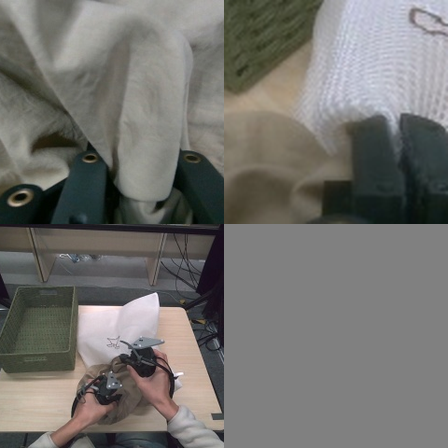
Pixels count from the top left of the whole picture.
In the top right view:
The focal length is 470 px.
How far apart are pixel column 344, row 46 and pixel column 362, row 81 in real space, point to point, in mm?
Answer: 29 millimetres.
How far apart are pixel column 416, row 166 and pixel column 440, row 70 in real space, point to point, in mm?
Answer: 88 millimetres.
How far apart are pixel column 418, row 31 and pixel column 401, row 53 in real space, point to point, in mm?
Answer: 17 millimetres.
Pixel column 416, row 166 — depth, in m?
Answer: 0.086 metres.
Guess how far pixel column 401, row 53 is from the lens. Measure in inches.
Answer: 6.5 inches.
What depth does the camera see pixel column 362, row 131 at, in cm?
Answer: 10.5 centimetres.
